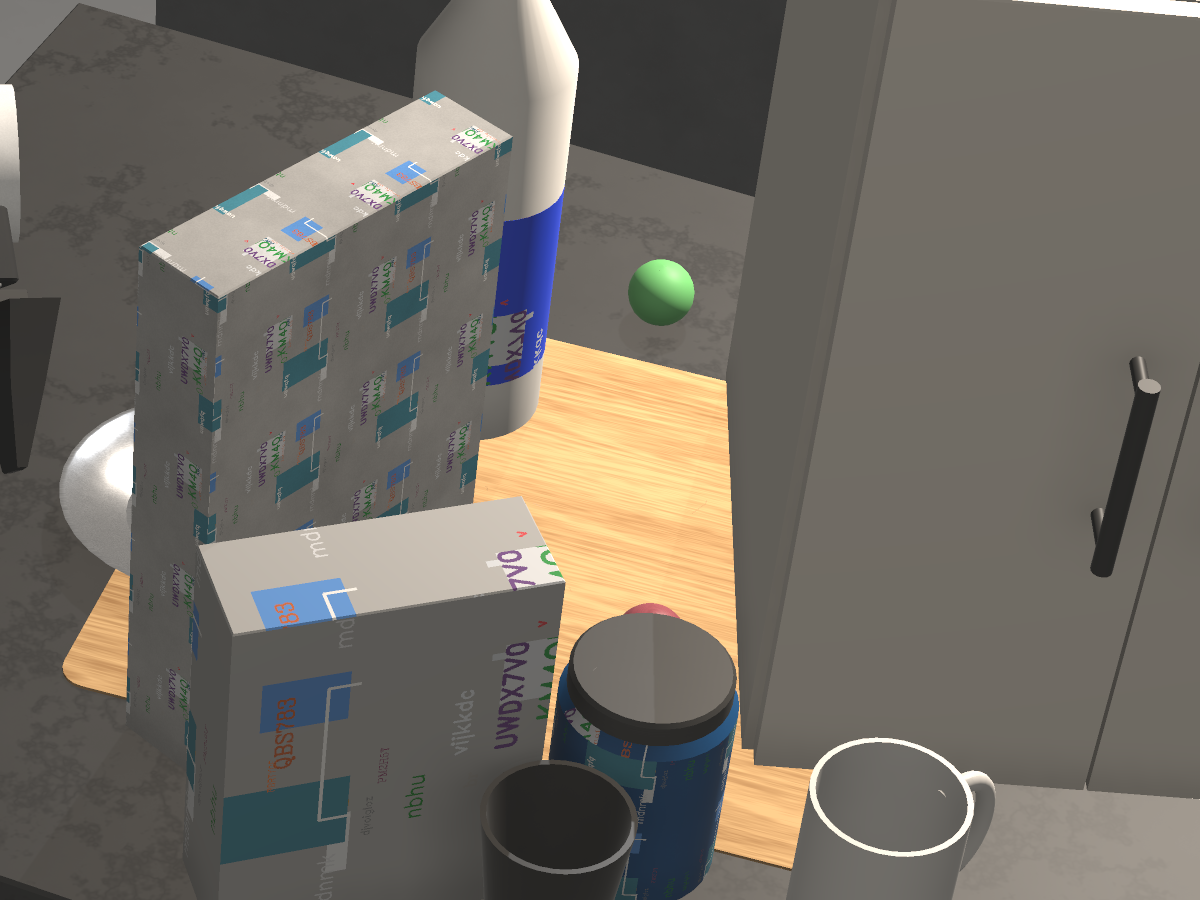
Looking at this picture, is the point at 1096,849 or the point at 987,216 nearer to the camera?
the point at 987,216

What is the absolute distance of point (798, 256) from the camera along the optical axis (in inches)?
69.66

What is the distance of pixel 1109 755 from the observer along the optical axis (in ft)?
5.983

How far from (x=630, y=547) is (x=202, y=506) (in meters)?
0.353

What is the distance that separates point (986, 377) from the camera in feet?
5.462

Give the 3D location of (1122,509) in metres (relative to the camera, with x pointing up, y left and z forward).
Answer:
(-0.028, -0.248, 1.671)

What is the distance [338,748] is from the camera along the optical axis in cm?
163.6

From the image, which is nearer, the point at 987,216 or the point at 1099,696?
the point at 987,216

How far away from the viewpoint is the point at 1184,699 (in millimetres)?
1798

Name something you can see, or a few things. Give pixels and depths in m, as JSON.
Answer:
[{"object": "ball", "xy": [661, 292], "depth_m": 2.090}, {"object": "box", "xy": [308, 364], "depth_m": 1.672}]

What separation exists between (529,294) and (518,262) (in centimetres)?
2.8

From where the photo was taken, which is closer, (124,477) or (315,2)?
(124,477)

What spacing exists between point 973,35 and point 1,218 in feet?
1.441

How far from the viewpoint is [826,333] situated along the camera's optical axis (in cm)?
166.7

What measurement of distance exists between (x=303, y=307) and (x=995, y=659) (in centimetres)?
40.4

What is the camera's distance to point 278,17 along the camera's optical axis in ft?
8.086

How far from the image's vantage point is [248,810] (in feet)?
5.386

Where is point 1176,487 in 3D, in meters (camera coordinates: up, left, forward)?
(-0.018, -0.280, 1.708)
